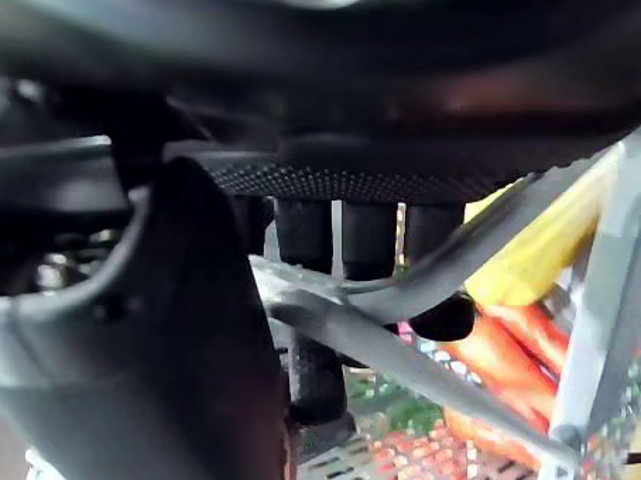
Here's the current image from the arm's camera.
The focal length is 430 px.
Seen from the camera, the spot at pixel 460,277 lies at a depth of 4 inches.
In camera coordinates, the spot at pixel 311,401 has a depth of 4 inches.
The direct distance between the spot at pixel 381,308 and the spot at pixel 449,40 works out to 3 inches.
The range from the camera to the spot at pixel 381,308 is 4 inches.
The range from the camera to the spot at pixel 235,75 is 2 inches.
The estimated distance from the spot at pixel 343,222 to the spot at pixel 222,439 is 3 inches.
